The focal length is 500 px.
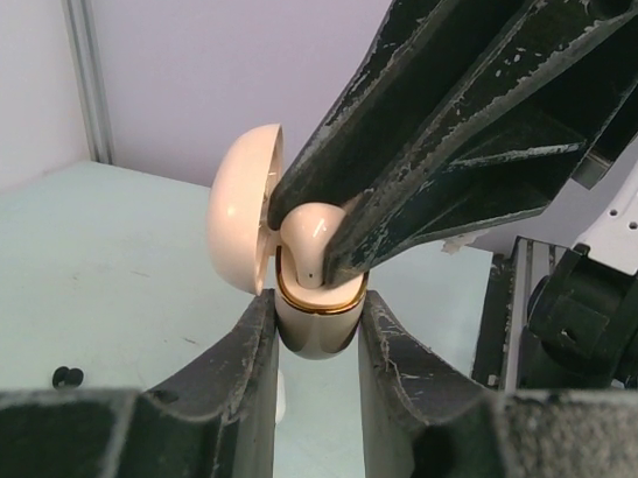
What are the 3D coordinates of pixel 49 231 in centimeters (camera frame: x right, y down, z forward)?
(-35.7, -1.0, 67.1)

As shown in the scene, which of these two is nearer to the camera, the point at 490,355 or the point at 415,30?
the point at 415,30

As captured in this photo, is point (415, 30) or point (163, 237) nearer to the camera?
point (415, 30)

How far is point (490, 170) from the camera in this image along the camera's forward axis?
13.4 centimetres

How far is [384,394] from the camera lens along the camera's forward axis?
0.083 meters

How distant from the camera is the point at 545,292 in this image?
0.379 m

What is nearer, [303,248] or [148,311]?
[303,248]

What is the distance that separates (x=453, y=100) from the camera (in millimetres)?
104

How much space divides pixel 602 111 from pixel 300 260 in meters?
0.086

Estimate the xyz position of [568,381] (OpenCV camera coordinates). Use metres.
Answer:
(0.202, 0.116, 0.398)

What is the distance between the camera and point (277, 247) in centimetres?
11.9

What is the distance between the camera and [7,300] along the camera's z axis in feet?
1.788

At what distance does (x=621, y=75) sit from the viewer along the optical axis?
0.118 m

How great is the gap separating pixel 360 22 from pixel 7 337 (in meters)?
0.552

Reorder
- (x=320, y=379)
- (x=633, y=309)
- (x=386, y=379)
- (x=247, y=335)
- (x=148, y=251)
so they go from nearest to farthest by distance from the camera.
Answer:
(x=386, y=379) < (x=247, y=335) < (x=633, y=309) < (x=320, y=379) < (x=148, y=251)

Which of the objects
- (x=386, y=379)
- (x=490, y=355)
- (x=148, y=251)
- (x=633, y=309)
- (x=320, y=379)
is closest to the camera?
(x=386, y=379)

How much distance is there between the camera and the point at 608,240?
0.373m

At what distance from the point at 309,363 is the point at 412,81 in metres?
0.404

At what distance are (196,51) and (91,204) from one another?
279 mm

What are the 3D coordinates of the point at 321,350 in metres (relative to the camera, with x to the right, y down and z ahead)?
(0.001, 0.027, 0.123)

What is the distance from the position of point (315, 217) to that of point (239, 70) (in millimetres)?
701

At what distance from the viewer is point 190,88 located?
31.53 inches

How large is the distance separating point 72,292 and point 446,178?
0.544 meters
